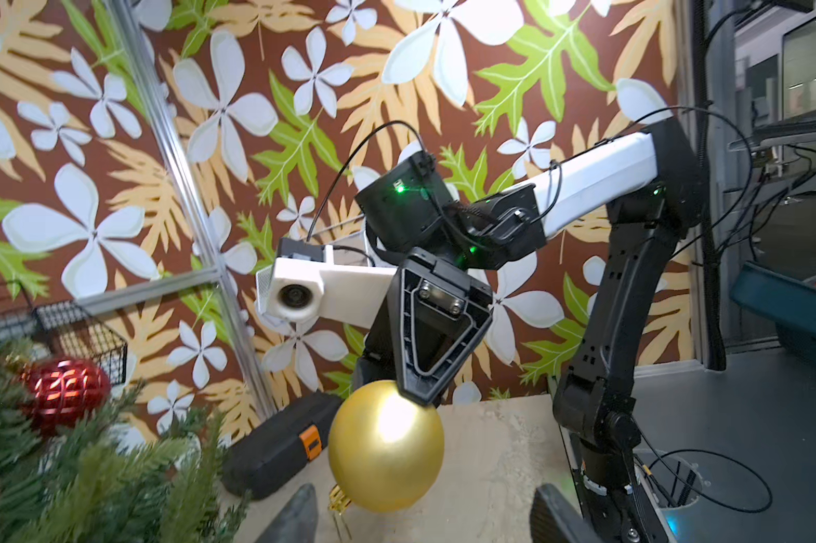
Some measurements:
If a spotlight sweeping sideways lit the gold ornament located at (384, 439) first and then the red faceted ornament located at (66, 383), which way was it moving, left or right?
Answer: left
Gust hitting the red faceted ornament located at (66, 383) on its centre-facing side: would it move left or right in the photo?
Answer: left
